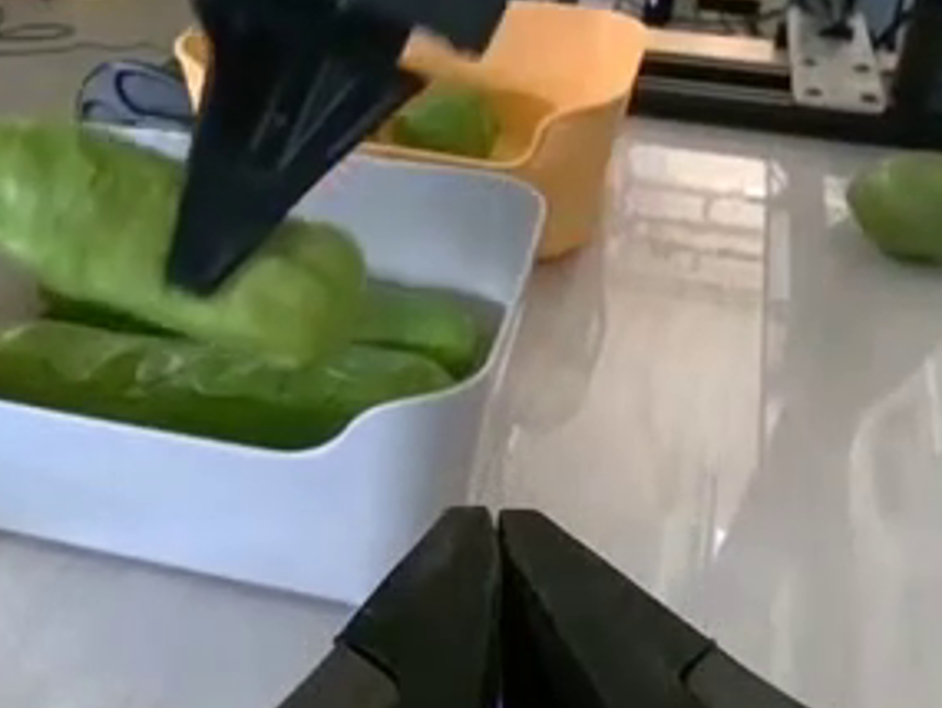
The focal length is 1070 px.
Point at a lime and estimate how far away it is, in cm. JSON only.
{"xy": [923, 196], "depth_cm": 46.6}
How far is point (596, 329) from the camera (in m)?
0.439
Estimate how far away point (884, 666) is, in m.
0.297
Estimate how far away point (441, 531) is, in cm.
9.9
